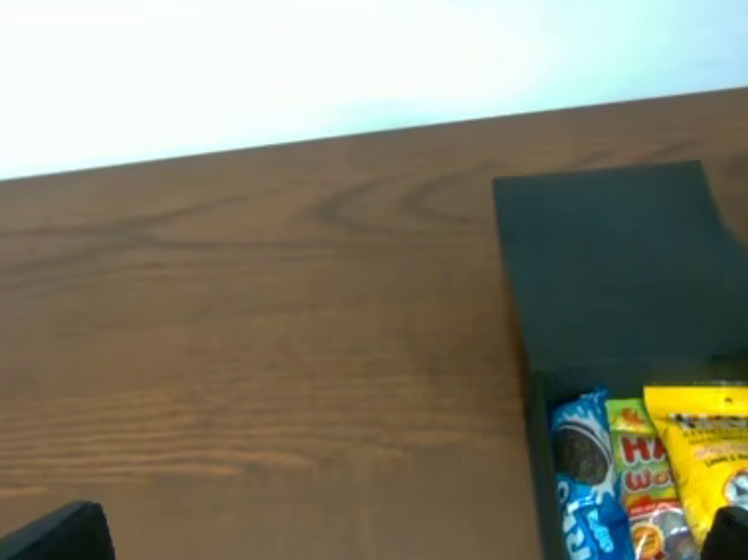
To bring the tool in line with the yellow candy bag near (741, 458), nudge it right.
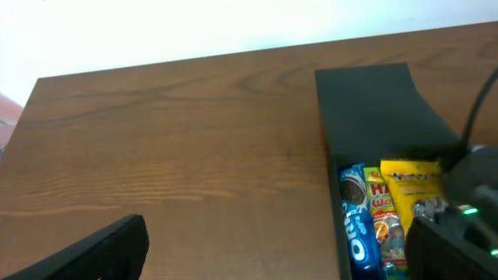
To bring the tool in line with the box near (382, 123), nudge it right.
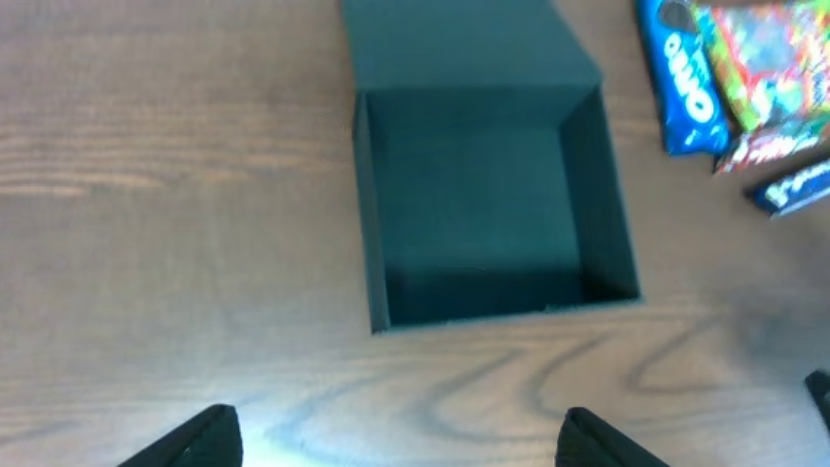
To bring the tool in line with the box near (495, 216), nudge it right.
